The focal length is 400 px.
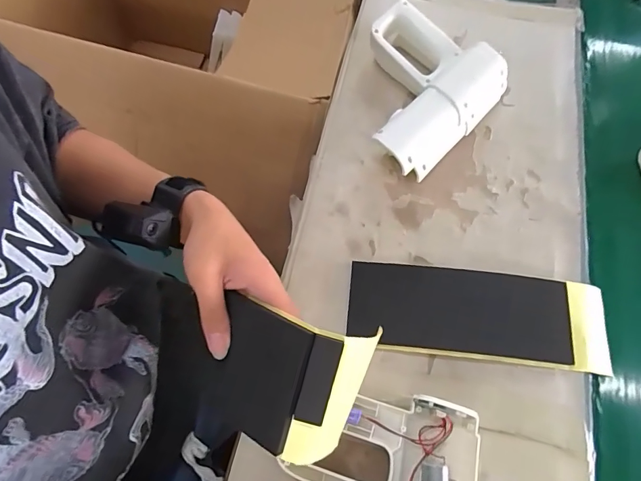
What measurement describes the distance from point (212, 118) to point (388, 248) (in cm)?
32.9

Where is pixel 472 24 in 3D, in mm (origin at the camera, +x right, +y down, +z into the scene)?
(236, -337, 629)

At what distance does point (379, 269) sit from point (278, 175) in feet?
0.77

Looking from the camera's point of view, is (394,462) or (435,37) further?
(435,37)

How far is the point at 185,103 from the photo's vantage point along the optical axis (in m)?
0.60

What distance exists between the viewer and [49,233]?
27.2 centimetres

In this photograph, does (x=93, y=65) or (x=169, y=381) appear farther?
(x=93, y=65)

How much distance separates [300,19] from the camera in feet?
2.40

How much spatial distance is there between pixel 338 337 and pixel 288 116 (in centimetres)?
38.0

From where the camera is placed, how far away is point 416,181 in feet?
1.70

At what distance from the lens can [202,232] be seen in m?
0.33

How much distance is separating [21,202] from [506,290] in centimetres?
44.1

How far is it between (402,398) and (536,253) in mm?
231

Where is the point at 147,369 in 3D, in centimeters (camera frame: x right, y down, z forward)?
(-18.3, 13.6, 42.8)

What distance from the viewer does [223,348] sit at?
12.50 inches

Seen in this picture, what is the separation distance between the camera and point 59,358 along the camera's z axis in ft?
1.00

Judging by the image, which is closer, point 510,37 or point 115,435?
point 115,435

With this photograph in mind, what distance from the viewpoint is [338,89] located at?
0.59 meters

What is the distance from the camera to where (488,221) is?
496mm

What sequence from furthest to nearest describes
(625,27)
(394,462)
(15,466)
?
(625,27), (394,462), (15,466)

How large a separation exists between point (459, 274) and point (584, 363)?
15.6 centimetres

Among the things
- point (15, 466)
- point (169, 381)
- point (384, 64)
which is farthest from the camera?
point (384, 64)

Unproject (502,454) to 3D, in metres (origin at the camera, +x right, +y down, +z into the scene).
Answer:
(0.180, 0.211, 0.399)
